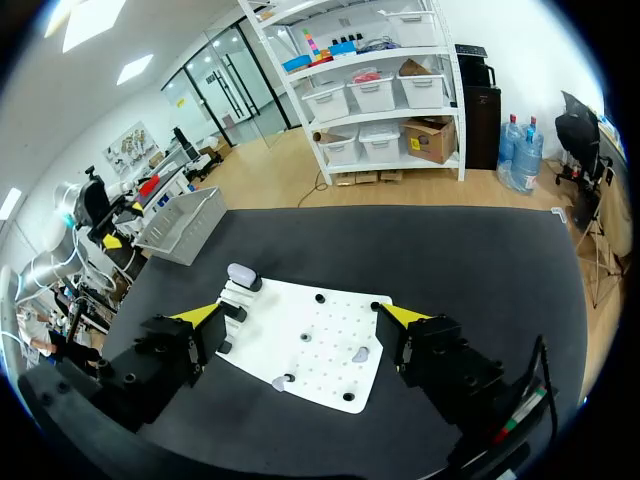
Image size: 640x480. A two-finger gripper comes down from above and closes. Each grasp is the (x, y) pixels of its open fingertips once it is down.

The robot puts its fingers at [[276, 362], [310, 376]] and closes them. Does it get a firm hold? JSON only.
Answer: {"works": false, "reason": "misses"}

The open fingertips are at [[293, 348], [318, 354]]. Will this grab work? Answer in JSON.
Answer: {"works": false, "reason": "misses"}

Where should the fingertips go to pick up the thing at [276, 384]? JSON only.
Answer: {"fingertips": [[271, 375], [302, 391]]}

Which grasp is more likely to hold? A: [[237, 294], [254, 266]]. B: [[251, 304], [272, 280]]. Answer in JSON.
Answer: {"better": "A", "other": "slips"}

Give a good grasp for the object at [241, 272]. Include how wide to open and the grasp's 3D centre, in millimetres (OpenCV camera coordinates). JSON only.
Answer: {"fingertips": [[241, 293], [255, 269]], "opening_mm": 48, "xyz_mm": [-101, 81, 343]}

